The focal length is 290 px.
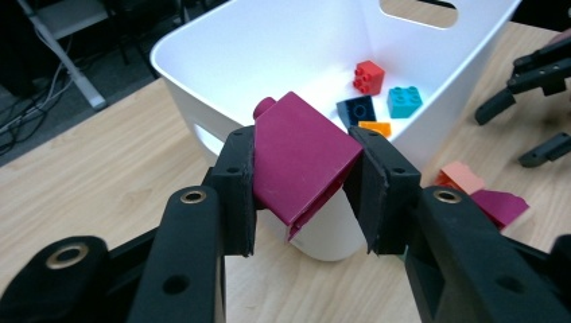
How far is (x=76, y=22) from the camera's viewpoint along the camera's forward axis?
156.9 centimetres

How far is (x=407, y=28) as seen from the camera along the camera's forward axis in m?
0.32

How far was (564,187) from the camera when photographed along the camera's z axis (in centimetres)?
26.6

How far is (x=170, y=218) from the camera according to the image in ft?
0.22

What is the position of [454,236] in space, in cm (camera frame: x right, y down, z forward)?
(3.5, 1.5, 6.0)

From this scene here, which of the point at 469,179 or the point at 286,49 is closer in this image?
the point at 469,179

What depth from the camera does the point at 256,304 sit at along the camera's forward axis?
230mm

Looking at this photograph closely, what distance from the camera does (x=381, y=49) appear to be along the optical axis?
352 millimetres

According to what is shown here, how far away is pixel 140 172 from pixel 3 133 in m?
1.78

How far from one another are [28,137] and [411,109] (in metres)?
1.86

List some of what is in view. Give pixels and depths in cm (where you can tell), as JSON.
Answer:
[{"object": "teal block", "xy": [404, 101], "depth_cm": 32.1}, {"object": "dark blue block", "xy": [357, 109], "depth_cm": 32.9}, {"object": "red block", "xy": [369, 76], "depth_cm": 34.2}, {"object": "white bin", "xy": [202, 101], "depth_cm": 16.1}, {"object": "magenta block", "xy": [300, 158], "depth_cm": 9.5}, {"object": "orange block", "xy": [375, 127]}]

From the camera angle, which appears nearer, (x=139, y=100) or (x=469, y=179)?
(x=469, y=179)

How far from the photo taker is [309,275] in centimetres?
24.0

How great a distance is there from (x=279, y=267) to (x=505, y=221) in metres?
0.18

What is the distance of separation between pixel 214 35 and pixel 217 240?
0.22m

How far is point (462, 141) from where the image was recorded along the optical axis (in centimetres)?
31.2

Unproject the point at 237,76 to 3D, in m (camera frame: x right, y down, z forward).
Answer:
(-0.045, -0.082, 0.279)

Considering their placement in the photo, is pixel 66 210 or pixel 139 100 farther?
pixel 139 100
